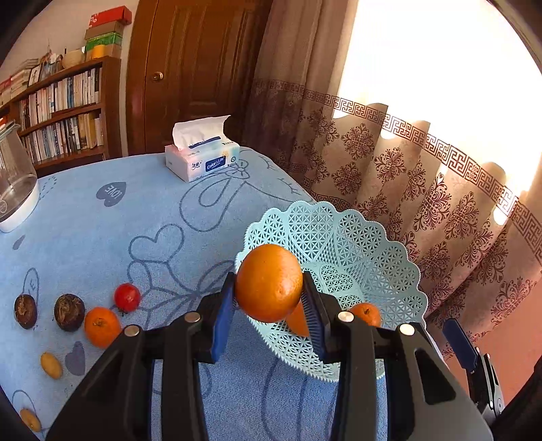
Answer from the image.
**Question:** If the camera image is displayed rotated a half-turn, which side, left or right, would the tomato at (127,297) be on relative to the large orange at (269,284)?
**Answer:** right

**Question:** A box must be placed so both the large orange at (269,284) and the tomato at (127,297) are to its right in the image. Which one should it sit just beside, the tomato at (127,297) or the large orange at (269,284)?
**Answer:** the tomato

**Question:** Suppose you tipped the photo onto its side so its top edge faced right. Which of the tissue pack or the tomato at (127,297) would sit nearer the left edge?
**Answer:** the tomato

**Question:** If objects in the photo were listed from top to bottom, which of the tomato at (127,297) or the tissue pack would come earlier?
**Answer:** the tissue pack

